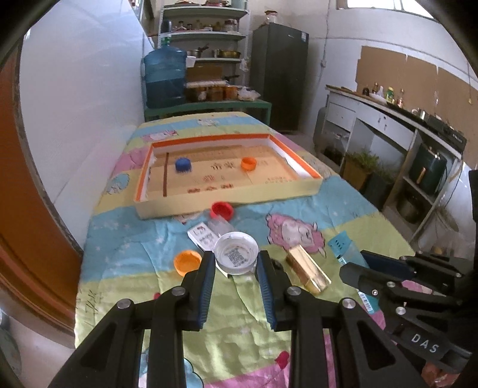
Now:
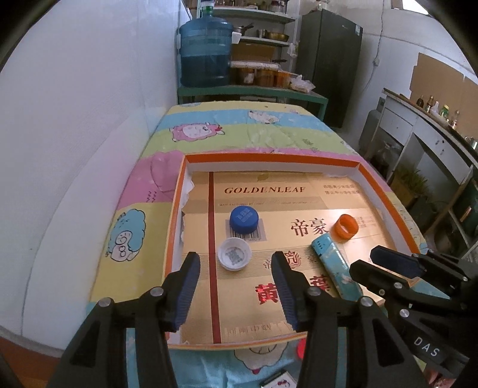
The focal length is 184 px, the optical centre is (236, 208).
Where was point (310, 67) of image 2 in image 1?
[260, 78]
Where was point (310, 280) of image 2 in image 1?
[221, 187]
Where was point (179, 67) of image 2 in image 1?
[145, 92]
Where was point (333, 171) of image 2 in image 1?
[249, 142]
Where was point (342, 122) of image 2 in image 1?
[297, 125]
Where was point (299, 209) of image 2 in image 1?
[218, 160]
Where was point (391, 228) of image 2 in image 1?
[293, 165]
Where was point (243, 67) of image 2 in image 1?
[196, 86]
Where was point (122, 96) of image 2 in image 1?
[111, 112]
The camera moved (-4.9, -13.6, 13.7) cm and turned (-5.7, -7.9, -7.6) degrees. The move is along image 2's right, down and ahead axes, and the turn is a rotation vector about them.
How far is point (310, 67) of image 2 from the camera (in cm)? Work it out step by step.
Match in image 1: (260, 78)
Lens distortion: too large to triangulate
Depth ≈ 135.1 cm
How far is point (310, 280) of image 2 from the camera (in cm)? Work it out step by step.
Match in image 1: (221, 187)
Lens distortion: too large to triangulate
Depth ≈ 16.0 cm
